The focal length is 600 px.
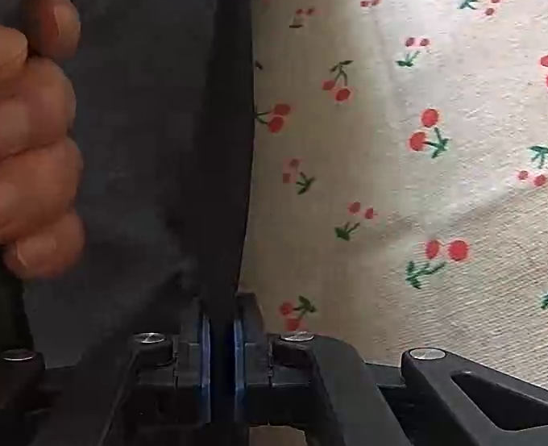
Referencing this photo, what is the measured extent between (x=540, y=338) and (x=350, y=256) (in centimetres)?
6.2

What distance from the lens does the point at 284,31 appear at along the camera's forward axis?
0.24 meters

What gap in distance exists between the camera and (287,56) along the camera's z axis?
22.9 centimetres

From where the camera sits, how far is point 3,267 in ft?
0.43

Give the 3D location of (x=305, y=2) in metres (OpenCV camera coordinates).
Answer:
(0.014, -0.092, 0.239)

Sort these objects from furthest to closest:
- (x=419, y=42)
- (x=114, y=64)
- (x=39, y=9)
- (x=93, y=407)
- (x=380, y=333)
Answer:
(x=114, y=64), (x=419, y=42), (x=380, y=333), (x=39, y=9), (x=93, y=407)

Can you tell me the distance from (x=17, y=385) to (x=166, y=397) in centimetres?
2.4

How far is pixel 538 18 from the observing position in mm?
169

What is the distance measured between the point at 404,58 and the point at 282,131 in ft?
0.17

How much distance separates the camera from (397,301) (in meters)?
0.16

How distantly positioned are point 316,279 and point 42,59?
99 mm

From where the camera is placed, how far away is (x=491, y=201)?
0.15 meters

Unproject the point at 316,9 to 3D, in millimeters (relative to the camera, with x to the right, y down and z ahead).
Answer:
(18, -86, 233)

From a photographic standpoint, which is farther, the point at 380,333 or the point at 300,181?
the point at 300,181

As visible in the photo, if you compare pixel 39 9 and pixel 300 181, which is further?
pixel 300 181

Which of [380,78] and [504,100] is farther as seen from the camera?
[380,78]

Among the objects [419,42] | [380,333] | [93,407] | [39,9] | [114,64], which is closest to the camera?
[93,407]

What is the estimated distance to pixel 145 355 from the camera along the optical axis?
0.10 metres

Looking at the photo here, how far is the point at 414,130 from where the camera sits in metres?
0.18

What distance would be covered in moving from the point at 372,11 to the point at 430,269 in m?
0.11

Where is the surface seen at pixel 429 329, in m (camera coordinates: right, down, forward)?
(0.040, 0.028, 0.150)

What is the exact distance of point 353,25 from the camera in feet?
0.71

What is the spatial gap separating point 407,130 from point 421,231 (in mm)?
36
